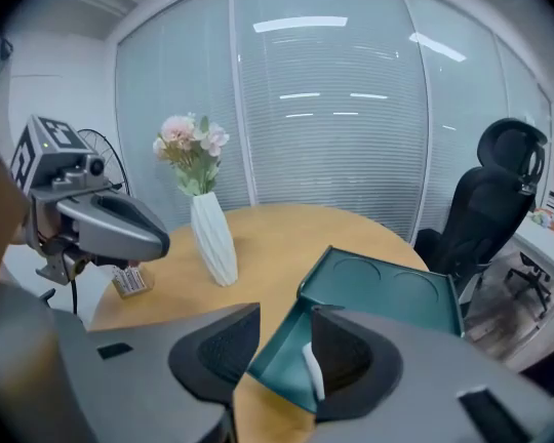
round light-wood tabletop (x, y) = x=284, y=236
